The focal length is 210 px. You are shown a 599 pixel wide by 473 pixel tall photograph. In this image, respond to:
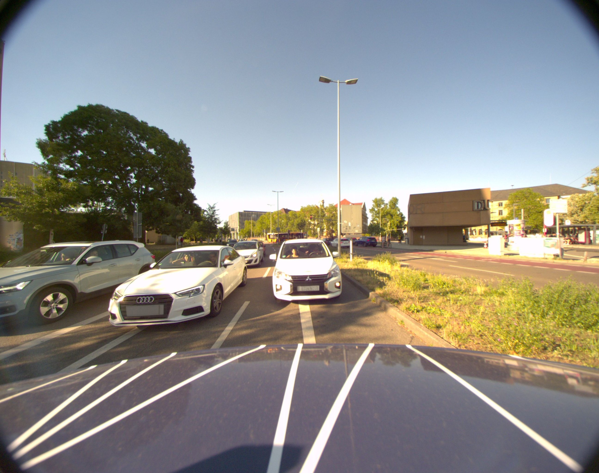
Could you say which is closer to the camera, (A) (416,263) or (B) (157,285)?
(B) (157,285)

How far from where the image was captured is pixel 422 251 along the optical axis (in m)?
22.2

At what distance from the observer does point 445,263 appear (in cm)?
1247

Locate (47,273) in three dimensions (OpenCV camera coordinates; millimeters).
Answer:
(-5482, 739, 4547)

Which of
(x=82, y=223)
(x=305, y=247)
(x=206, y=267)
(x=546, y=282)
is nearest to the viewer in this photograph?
(x=206, y=267)

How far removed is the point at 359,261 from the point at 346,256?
105 inches

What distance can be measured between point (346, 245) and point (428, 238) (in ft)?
46.1

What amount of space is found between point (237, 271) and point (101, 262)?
3582 mm

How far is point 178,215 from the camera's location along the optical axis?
21.2 m

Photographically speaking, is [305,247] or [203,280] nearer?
[203,280]

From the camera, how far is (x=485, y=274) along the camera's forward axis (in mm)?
8834

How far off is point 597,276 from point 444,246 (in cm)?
2288

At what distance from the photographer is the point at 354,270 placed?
9.32 meters

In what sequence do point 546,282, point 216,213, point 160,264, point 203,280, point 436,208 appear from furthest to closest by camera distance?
point 216,213 > point 436,208 > point 546,282 > point 160,264 > point 203,280

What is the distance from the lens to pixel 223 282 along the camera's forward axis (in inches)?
190

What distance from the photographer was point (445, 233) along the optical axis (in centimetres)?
3183

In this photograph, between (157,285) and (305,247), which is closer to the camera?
(157,285)

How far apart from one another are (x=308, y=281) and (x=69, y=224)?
12.5 metres

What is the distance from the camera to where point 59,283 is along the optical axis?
437 centimetres

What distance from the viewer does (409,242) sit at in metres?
33.9

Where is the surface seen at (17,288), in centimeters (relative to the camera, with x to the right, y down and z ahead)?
(-512, 89, 380)

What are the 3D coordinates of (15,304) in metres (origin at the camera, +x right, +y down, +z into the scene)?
(-5.01, 1.14, 3.70)

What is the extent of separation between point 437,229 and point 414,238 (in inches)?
135
